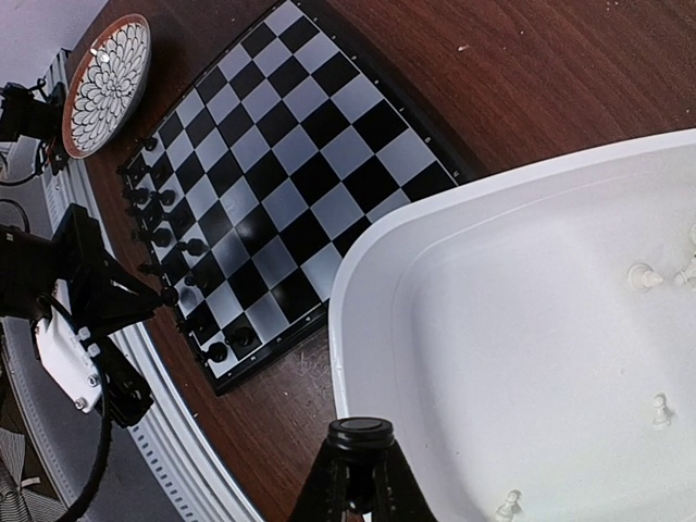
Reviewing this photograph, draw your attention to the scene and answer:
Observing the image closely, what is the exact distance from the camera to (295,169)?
0.28 meters

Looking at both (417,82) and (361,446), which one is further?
(417,82)

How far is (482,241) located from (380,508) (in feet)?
0.68

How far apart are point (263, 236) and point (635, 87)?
0.32 metres

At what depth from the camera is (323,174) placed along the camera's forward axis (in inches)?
10.66

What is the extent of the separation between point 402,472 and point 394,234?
5.31 inches

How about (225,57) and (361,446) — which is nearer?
(361,446)

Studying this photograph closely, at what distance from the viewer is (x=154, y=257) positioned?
33.1 centimetres

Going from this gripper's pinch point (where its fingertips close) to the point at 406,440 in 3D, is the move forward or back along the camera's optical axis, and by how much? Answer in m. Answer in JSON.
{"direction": "forward", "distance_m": 0.134}

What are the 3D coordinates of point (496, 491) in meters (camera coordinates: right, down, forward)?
(0.110, 0.180, 0.232)

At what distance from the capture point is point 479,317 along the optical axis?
244mm

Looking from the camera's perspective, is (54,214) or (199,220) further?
(54,214)

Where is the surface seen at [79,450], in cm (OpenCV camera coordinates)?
(-43.8, 30.8, 42.2)

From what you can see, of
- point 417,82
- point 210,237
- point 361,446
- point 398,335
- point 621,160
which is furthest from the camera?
point 210,237

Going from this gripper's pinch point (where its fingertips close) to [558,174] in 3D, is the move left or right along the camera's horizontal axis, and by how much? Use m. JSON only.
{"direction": "right", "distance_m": 0.099}

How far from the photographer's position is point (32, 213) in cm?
48.2

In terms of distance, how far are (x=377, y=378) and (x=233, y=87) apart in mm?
278

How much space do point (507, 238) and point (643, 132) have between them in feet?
0.46

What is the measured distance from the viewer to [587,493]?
8.09 inches

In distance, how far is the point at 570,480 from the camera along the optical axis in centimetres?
21.2

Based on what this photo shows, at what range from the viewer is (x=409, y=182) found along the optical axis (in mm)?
249

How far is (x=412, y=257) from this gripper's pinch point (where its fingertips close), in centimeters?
15.8

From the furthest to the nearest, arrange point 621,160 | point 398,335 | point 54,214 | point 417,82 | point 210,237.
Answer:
1. point 54,214
2. point 210,237
3. point 417,82
4. point 398,335
5. point 621,160

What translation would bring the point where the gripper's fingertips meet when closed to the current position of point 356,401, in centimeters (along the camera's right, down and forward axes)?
(0.0, 2.6, 10.5)

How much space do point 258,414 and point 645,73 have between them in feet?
1.43

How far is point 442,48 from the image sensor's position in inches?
10.12

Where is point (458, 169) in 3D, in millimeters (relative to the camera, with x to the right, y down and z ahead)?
(71, -60, 238)
